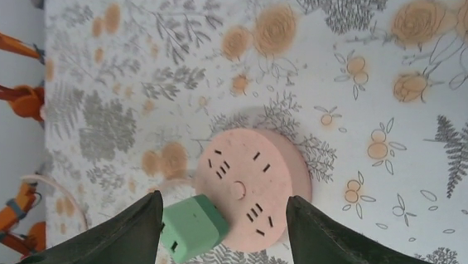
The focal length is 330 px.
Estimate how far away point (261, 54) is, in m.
0.28
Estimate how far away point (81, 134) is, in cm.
50.1
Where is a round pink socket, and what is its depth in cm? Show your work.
Position in the image: (251, 169)
Edge pixels: (226, 131), (281, 235)
Size in pixels = √((281 - 226)² + (235 - 131)²) = 118 px
Physical size ≈ 9.3 cm
Distance = focal length · physical size / size in pixels = 330 · 9.3 / 118 = 26.0 cm
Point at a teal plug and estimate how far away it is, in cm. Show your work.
Position in the image: (195, 227)
Edge pixels: (179, 201), (204, 252)
Size in pixels = √((204 - 179)² + (252 - 201)²) = 57 px
Physical size ≈ 4.4 cm
Distance = focal length · physical size / size in pixels = 330 · 4.4 / 57 = 25.5 cm
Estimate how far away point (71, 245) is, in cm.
8.7
